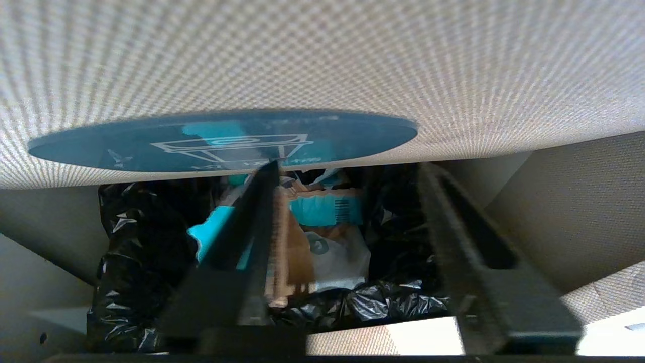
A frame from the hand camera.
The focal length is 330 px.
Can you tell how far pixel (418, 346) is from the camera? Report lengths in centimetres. 16.6 cm
